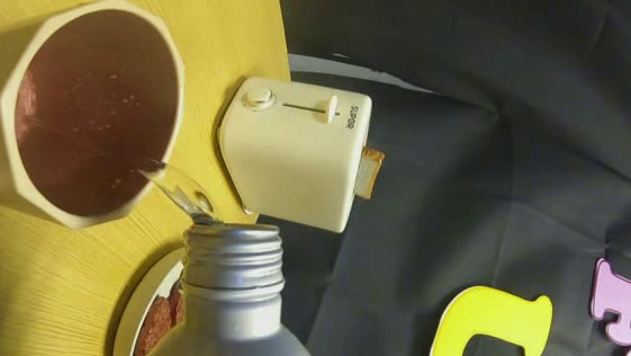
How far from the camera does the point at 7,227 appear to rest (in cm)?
14.8

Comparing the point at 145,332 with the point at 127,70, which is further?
the point at 145,332

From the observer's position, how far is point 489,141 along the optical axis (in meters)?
0.87

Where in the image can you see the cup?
(68, 118)

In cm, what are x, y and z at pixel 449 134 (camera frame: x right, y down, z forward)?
(32.5, -13.6, 85.7)

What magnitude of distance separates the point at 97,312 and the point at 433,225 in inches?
25.40

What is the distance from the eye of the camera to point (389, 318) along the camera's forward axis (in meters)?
0.62

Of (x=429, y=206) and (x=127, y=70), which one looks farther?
(x=429, y=206)

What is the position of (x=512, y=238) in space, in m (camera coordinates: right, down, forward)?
(0.448, 0.118, 0.740)

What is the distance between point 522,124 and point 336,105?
73.9cm

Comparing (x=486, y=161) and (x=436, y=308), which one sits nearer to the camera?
(x=436, y=308)

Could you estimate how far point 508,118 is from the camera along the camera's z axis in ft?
2.90

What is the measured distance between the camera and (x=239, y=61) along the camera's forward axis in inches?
16.17

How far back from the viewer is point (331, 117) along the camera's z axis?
0.38 m

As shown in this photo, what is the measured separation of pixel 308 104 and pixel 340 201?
0.13 m

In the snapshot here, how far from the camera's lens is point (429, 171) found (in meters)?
0.79

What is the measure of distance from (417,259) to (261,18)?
21.45 inches

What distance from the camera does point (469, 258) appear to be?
2.301 feet
